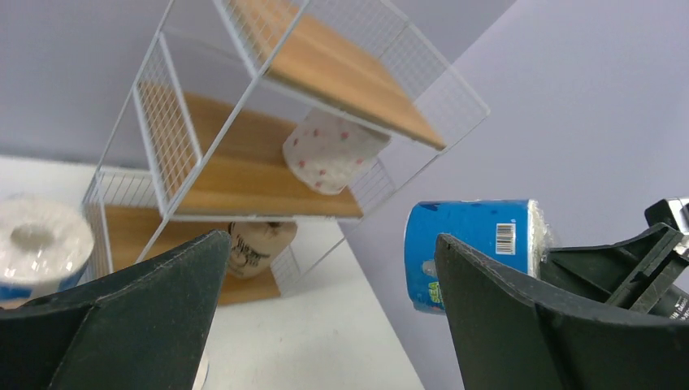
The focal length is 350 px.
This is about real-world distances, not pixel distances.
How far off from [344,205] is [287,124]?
162 millimetres

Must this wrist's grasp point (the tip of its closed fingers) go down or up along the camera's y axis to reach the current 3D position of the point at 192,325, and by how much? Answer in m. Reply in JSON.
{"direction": "down", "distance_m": 0.025}

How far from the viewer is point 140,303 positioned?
8.6 centimetres

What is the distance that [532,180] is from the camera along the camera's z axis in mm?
690

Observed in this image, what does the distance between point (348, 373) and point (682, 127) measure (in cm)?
70.4

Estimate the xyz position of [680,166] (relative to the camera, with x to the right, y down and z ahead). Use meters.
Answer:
(0.543, -0.054, 0.559)

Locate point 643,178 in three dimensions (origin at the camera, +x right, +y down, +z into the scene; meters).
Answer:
(0.507, -0.036, 0.585)

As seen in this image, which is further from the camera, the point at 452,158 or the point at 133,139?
the point at 452,158

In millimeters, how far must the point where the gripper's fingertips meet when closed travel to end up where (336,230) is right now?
781

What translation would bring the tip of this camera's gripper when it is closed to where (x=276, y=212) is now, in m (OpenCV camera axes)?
(-0.074, -0.001, 0.272)

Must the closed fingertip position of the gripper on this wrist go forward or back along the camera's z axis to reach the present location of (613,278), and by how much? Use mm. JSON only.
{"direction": "forward", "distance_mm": 139}

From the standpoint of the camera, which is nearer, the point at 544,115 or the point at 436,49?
the point at 544,115

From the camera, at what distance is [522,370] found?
7.7cm

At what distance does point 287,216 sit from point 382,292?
53.8 cm

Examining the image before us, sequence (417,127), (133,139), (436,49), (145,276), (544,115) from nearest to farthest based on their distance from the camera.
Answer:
(145,276) → (417,127) → (133,139) → (544,115) → (436,49)

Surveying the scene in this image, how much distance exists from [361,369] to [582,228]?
0.490m

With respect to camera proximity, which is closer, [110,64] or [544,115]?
[110,64]

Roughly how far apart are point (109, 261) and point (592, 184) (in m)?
0.769

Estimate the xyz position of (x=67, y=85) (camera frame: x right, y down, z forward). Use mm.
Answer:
(-371, -154, 469)

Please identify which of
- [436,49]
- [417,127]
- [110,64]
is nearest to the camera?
[417,127]

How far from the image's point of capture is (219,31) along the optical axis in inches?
20.09

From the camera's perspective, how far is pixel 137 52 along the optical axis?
48.0 cm

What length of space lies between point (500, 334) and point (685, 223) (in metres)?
0.345

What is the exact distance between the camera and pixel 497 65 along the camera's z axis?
74.6 centimetres

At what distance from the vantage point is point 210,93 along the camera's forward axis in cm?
57.9

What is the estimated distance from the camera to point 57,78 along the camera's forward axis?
0.456 meters

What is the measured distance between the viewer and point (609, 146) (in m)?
0.616
